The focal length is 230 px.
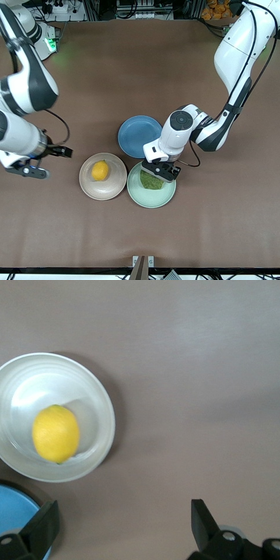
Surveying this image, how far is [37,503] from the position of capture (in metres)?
0.389

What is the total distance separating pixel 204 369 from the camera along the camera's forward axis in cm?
33.2

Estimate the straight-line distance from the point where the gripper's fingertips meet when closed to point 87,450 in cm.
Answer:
20.1

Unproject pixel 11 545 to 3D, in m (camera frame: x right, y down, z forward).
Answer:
(-0.057, 0.056, 0.099)

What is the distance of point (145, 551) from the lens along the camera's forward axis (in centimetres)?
40.9

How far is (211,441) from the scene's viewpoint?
0.358 m

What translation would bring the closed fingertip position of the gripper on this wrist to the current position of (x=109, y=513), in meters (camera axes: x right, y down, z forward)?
(-0.043, 0.103, 0.228)

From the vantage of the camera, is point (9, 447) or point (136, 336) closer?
point (136, 336)

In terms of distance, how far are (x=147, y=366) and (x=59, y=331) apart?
13.5 centimetres

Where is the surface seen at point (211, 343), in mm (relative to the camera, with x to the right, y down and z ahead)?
(103, -109, 323)

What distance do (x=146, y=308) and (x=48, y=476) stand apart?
0.292 m

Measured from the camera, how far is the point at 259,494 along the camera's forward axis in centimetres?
37.9

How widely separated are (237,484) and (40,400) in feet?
1.126

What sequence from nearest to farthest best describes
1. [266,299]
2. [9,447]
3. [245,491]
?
1. [266,299]
2. [9,447]
3. [245,491]

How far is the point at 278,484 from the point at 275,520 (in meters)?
0.070

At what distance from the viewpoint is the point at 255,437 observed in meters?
0.356

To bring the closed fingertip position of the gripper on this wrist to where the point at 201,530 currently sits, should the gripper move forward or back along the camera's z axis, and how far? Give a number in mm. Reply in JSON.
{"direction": "back", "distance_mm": 41}

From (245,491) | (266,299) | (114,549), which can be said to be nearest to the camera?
(266,299)

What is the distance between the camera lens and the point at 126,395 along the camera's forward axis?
343 mm

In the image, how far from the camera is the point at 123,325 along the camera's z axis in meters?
0.319

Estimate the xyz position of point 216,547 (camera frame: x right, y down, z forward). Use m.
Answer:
(0.033, 0.055, 0.095)

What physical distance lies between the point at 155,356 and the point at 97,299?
11.3cm

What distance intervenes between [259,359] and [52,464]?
1.161 ft

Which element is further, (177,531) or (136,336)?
(177,531)

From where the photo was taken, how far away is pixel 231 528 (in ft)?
1.296

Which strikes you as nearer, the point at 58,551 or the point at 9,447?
the point at 9,447

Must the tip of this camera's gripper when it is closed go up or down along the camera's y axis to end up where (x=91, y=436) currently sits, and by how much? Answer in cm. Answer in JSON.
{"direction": "up", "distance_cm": 3.5}
